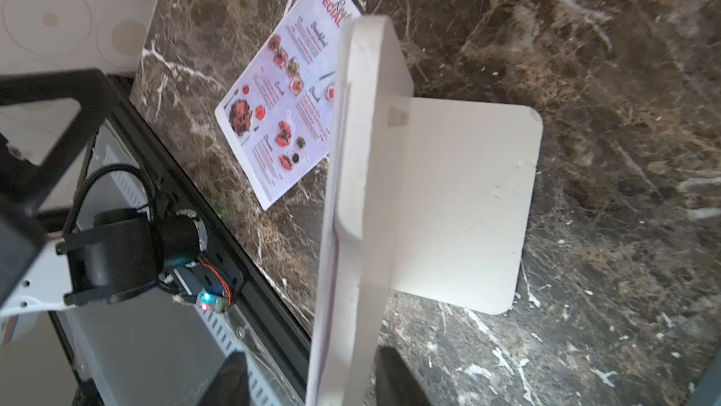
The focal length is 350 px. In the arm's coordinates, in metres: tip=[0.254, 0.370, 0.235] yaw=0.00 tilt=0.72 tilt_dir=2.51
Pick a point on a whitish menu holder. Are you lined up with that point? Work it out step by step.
Whitish menu holder: at (434, 164)
Going straight down, the gripper lands at: (345, 340)
Gap right in the image ≈ -0.032 m, after correcting for the viewing angle (in raw pixels, the point is right of the landing spot)
Gap up in the image ≈ 0.042 m
Image right, in the arm's axes = (cos(yaw), sin(yaw)) = (cos(0.00), sin(0.00)) = (1.000, 0.000)
Image up, in the arm's axes = (-sin(yaw), cos(yaw)) = (0.000, 1.000)
Move = gap right * image right + gap up * image up = -0.032 * (1.000, 0.000) + 0.042 * (0.000, 1.000) = (-0.032, 0.042) m
New position = tip + move = (0.254, 0.370) + (-0.032, 0.042) = (0.222, 0.412) m
Distance to move = sqrt((-0.032)^2 + 0.042^2) = 0.053 m
Lined up (within 0.02 m)? 0.053 >= 0.02, so no
